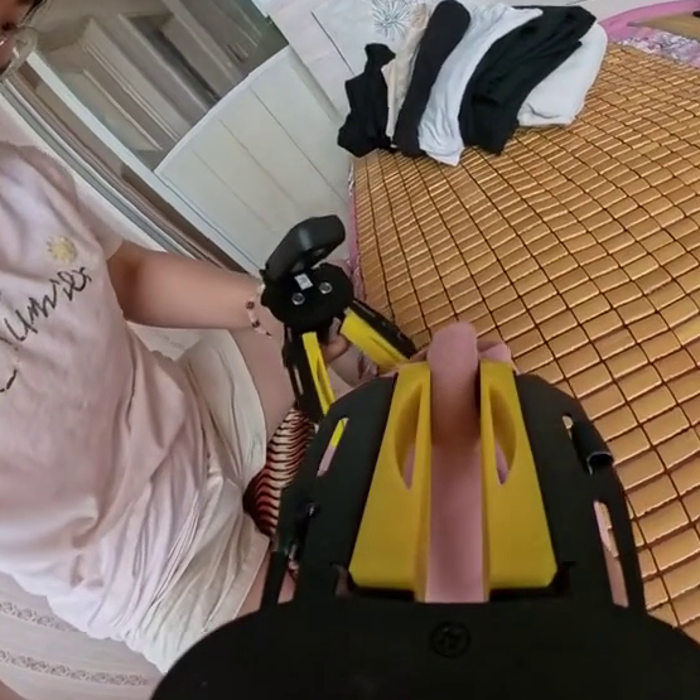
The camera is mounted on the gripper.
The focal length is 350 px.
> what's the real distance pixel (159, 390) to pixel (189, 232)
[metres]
1.361 metres
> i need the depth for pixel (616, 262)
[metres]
0.303 metres
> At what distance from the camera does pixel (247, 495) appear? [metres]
0.506 metres
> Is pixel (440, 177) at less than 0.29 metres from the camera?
Nope
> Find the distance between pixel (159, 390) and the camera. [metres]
0.403 metres
